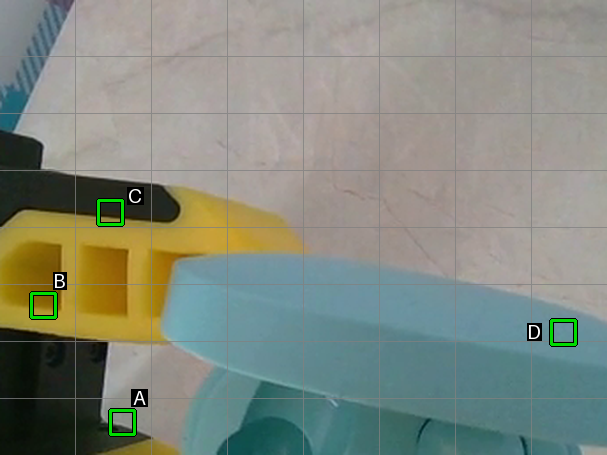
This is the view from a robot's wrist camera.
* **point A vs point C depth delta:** 36.7 centimeters.
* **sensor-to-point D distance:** 7.2 centimeters.
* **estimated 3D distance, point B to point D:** 7.7 centimeters.
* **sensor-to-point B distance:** 10.8 centimeters.
